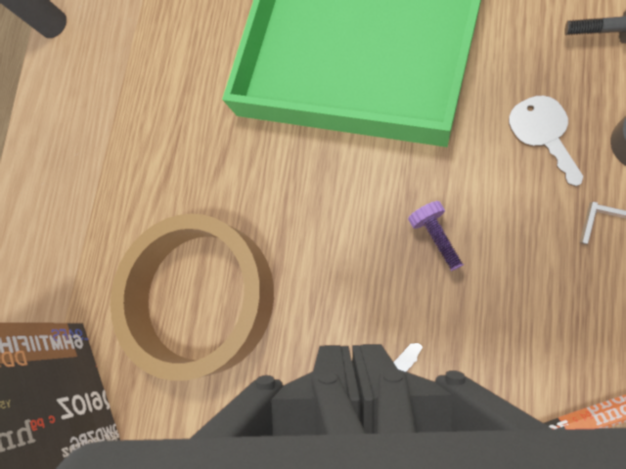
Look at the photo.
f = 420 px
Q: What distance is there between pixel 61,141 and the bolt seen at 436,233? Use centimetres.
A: 28.1 centimetres
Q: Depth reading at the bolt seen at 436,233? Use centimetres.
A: 22.3 centimetres
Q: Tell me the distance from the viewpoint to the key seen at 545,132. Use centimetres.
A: 22.9 centimetres
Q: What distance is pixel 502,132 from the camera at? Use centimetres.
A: 23.7 centimetres
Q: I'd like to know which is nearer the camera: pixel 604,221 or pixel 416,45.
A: Pixel 604,221
